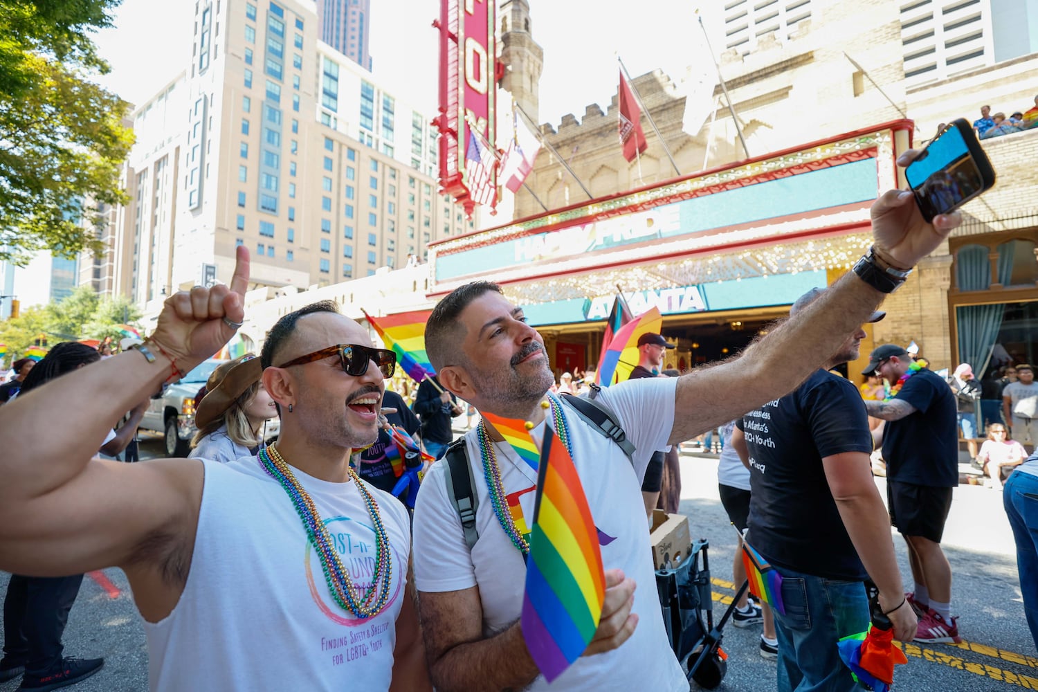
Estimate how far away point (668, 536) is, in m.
2.867
